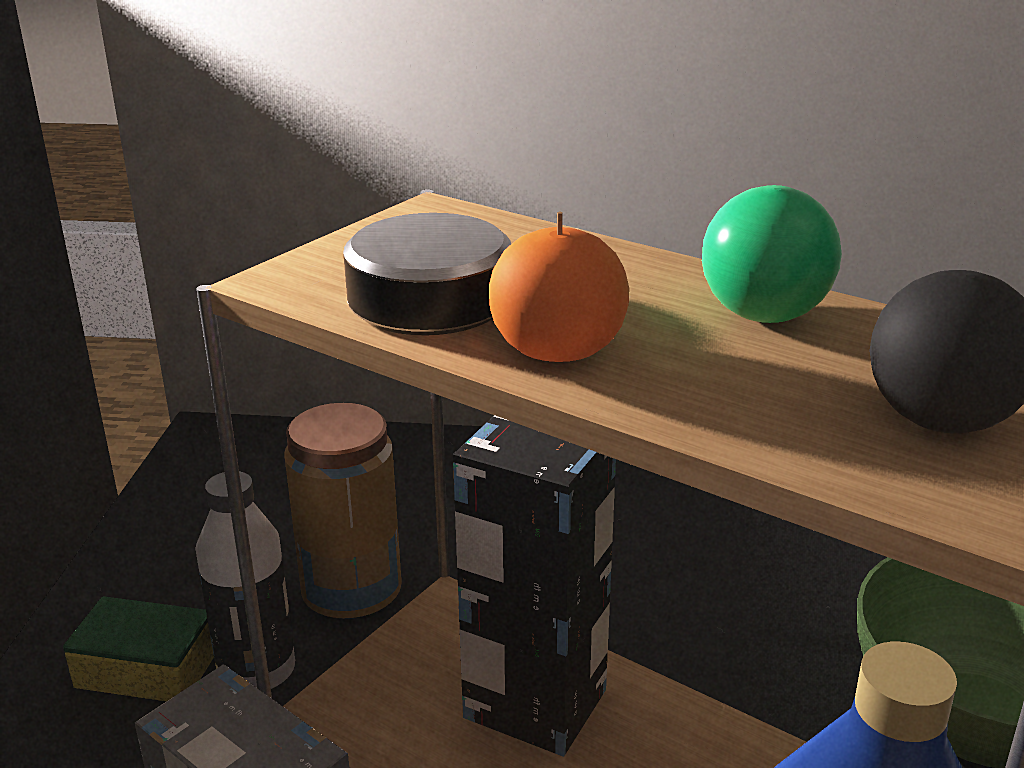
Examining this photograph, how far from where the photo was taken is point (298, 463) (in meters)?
0.81

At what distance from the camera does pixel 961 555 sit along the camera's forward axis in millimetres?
408

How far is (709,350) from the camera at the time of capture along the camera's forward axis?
0.55 meters

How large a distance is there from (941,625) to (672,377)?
1.396 feet

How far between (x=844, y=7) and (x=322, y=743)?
669 millimetres

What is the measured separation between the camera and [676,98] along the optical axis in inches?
37.34

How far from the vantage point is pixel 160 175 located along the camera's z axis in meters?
1.03

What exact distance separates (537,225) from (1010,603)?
0.44m

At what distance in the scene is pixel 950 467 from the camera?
454mm

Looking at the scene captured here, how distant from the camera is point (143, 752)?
696 mm

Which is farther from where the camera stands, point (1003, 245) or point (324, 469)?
point (1003, 245)

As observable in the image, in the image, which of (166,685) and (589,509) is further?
(166,685)

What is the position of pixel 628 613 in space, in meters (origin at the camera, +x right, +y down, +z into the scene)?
(0.089, 0.176, 0.876)

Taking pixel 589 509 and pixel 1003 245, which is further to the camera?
pixel 1003 245

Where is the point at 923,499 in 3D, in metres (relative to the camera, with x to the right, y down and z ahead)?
(0.156, 0.044, 0.435)

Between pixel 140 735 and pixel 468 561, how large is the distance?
0.22m

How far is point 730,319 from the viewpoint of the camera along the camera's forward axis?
57.4cm
